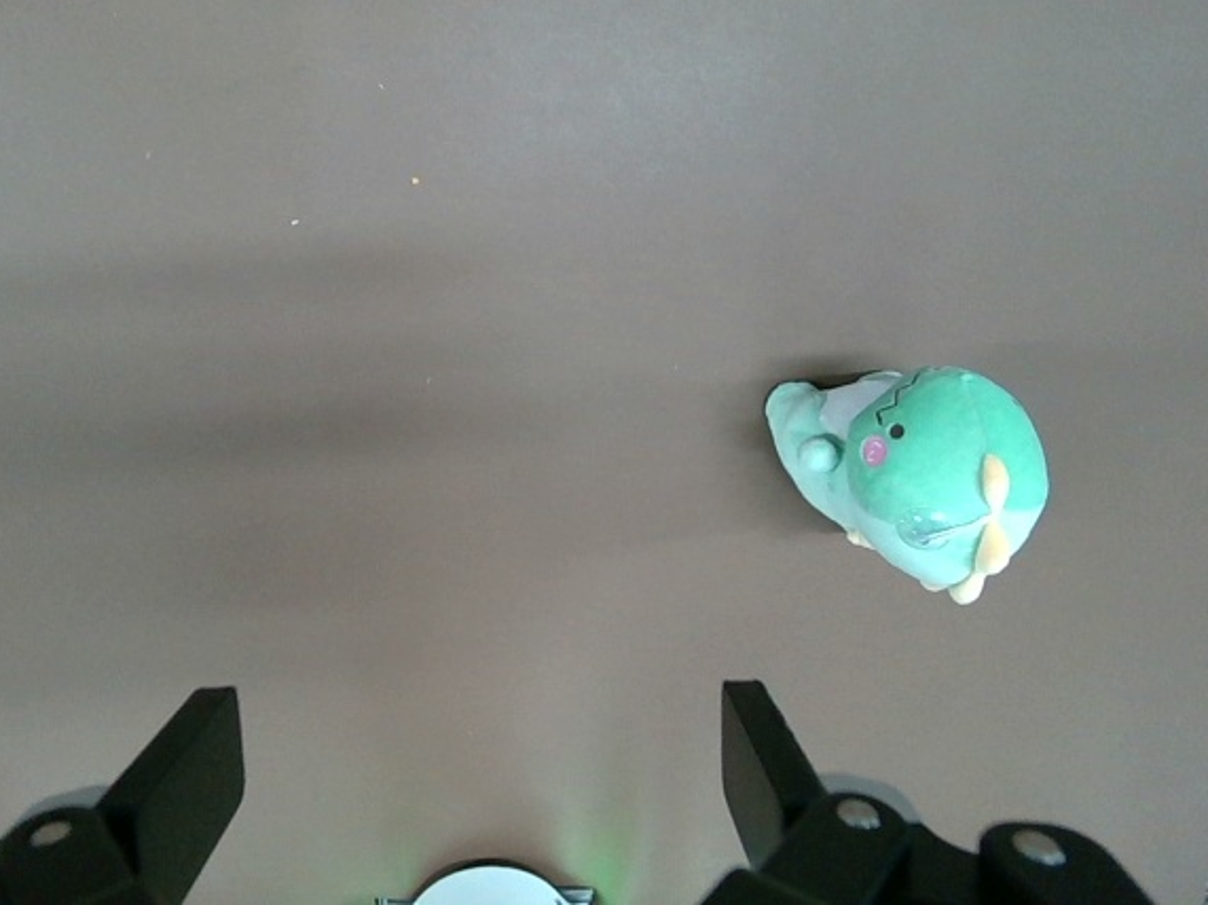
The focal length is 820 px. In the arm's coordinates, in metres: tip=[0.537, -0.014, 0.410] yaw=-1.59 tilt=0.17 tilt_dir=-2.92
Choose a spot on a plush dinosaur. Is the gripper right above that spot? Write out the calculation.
Plush dinosaur: at (923, 459)
Spot straight below the gripper: (489, 320)
Error right in the image ≈ 0.230 m
Error up in the image ≈ -0.051 m
Image right, in the arm's axes = (cos(yaw), sin(yaw)) = (cos(-1.59), sin(-1.59)) = (-0.019, -1.000)
Image up, in the arm's axes = (-sin(yaw), cos(yaw)) = (1.000, -0.019)
Move = error right · image right + error up · image up = 0.230 · (-0.019, -1.000) + (-0.051) · (1.000, -0.019) = (-0.055, -0.229) m
New position = tip + move = (0.537, -0.014) + (-0.055, -0.229) = (0.482, -0.243) m
Length of the move = √((-0.055)² + (-0.229)²) = 0.236 m
Lined up (within 0.02 m)? 0.236 ≥ 0.02, so no
